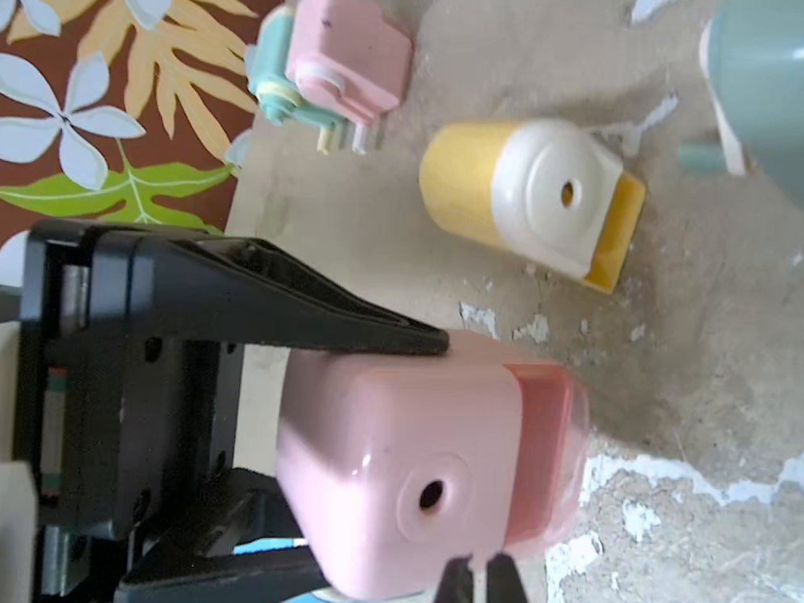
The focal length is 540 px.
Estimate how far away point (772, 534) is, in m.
0.176
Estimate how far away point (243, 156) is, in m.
0.735
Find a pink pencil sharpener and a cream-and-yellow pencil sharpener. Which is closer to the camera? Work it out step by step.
Pink pencil sharpener: at (351, 51), depth ≈ 38.4 cm
Cream-and-yellow pencil sharpener: at (527, 187), depth ≈ 18.0 cm
Depths: 18.0 < 38.4
Closer: cream-and-yellow pencil sharpener
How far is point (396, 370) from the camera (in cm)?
13.6
